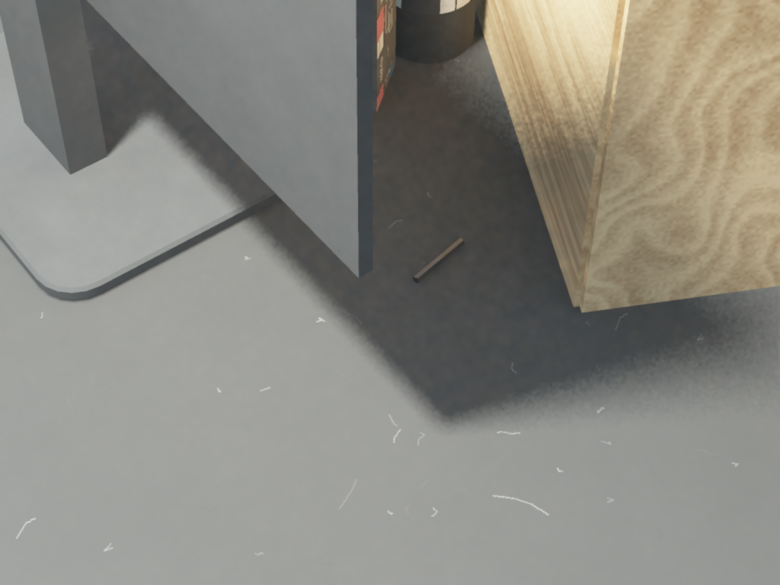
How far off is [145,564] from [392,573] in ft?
0.395

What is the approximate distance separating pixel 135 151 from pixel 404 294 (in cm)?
18.8

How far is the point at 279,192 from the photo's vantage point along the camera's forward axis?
2.538 ft

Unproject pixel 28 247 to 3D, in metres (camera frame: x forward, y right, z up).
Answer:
(0.915, -0.203, 0.025)

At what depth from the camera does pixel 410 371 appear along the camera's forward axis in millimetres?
873

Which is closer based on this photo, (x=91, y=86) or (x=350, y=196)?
(x=350, y=196)

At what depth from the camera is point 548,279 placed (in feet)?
3.005

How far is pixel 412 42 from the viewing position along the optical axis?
3.350ft

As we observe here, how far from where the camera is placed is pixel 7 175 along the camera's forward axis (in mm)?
951

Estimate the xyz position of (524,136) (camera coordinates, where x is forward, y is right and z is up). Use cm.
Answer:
(97.0, 8.0, 9.3)

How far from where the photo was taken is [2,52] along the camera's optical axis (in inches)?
40.20

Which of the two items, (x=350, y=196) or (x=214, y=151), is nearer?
(x=350, y=196)

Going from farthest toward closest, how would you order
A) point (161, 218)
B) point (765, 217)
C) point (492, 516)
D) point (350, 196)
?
point (161, 218)
point (765, 217)
point (492, 516)
point (350, 196)

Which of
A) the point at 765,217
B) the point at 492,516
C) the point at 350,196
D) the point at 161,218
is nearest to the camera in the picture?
the point at 350,196

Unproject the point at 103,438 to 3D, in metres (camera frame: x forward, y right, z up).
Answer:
(0.843, -0.148, -0.075)

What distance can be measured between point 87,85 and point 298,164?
0.225 m

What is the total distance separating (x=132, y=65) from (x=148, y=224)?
136mm

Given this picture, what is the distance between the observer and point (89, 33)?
1.033m

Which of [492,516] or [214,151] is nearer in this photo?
[492,516]

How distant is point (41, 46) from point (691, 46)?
0.350m

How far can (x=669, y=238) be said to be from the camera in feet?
2.841

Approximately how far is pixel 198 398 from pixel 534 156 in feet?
0.809

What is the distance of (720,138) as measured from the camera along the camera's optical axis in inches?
32.02
